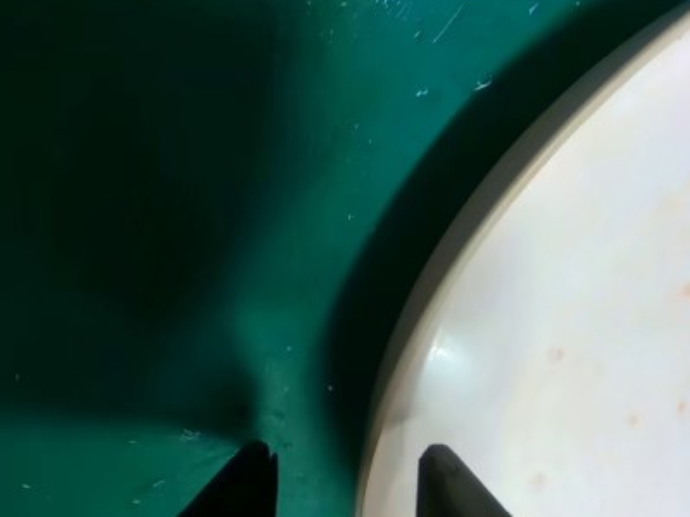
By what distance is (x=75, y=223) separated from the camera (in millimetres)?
80

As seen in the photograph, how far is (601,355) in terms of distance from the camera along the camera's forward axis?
11.0 centimetres

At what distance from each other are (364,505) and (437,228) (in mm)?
56

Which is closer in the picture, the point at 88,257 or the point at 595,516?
the point at 88,257

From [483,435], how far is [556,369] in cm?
1.9

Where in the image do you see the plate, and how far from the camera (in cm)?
[656,307], 10.8 cm

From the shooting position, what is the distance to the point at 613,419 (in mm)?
117

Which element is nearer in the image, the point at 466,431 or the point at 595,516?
the point at 466,431

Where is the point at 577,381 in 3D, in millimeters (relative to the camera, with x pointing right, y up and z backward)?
(46, -25, -110)

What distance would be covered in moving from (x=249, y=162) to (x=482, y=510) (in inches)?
2.22

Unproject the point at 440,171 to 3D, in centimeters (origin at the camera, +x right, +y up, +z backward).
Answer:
(1.5, 1.4, -8.9)

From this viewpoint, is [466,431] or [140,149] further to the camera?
[466,431]

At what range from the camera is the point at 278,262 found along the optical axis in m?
0.09

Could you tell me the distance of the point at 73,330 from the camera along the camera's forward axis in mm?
86

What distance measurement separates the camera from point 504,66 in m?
0.08

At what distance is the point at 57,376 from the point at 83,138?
3.9cm

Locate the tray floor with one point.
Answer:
[54, 219]

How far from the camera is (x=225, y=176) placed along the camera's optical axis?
8.2 centimetres

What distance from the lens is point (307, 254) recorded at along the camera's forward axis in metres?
0.09
